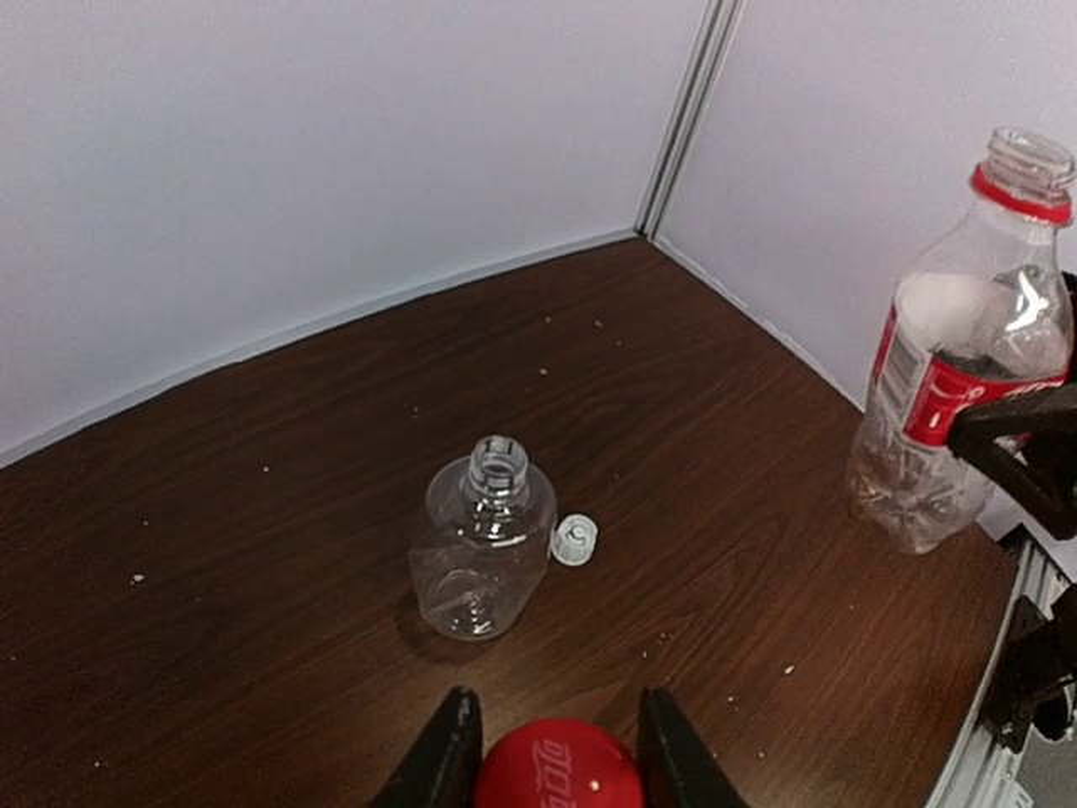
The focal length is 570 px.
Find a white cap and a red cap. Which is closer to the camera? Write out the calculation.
White cap: pixel (578, 534), depth ≈ 42.0 cm
Red cap: pixel (556, 761), depth ≈ 7.9 cm
Compare the depths: 7.9 < 42.0
Closer: red cap
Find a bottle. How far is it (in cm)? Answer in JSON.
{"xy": [480, 556], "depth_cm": 27.9}
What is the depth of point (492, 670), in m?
0.358
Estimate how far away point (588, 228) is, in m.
0.771
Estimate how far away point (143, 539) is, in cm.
35.2
